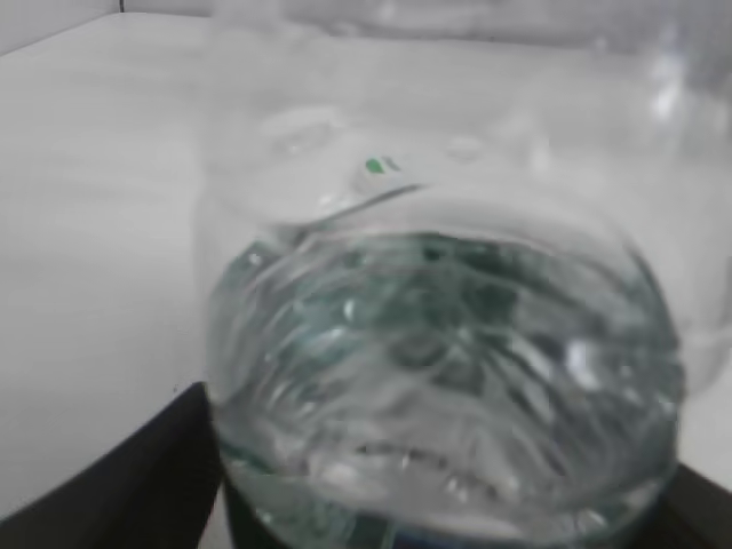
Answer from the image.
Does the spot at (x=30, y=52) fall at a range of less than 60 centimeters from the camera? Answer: yes
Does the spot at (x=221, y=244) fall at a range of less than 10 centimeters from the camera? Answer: no
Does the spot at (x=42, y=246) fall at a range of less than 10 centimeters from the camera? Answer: no
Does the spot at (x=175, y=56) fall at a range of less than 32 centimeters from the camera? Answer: no
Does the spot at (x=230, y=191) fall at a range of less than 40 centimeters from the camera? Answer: yes
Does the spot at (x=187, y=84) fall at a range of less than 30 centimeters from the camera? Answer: no
